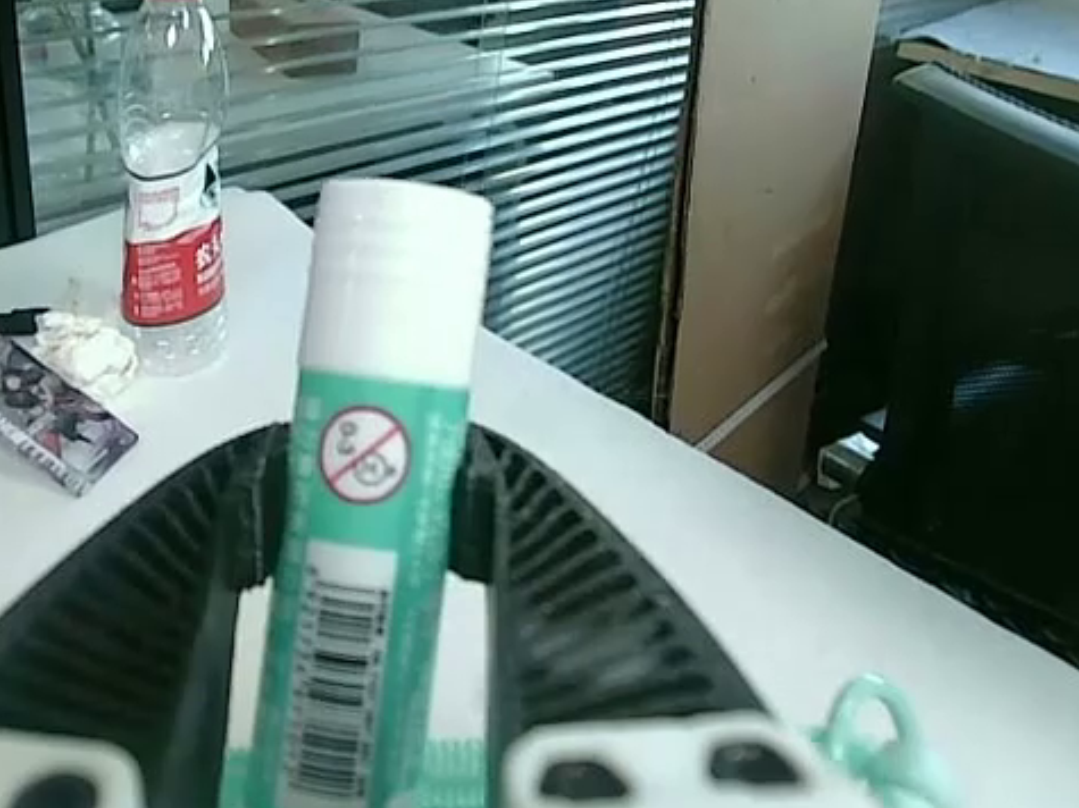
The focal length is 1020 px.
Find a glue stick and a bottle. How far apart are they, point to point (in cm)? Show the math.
Glue stick: at (403, 248), depth: about 12.7 cm
Bottle: at (176, 71), depth: about 50.1 cm
Gap in the image plane: about 15.0 cm
Depth gap = 50.1 - 12.7 = 37.4 cm
Total distance = sqrt(gap in the image plane^2 + depth gap^2) = sqrt(15.0^2 + 37.4^2) = 40.3 cm
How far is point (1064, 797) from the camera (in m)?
0.372
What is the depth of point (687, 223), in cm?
107.1
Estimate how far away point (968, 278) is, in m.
0.529
